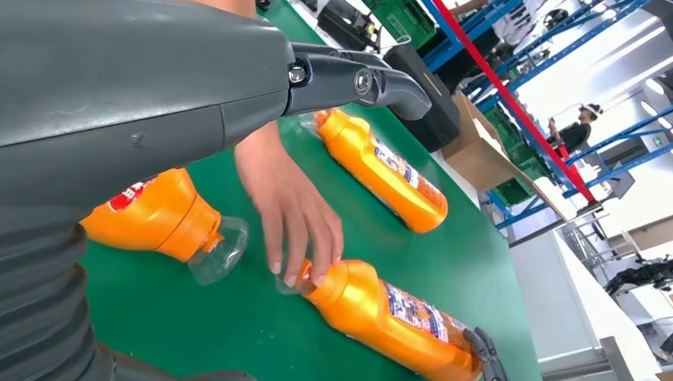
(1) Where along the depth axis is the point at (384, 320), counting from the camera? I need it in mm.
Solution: 378 millimeters
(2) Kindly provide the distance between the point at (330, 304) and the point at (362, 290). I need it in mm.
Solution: 36 millimeters
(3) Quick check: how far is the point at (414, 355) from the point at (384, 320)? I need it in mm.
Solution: 59 millimeters
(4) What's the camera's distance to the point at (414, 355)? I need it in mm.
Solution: 395 millimeters
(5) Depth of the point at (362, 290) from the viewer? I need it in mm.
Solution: 371 millimeters
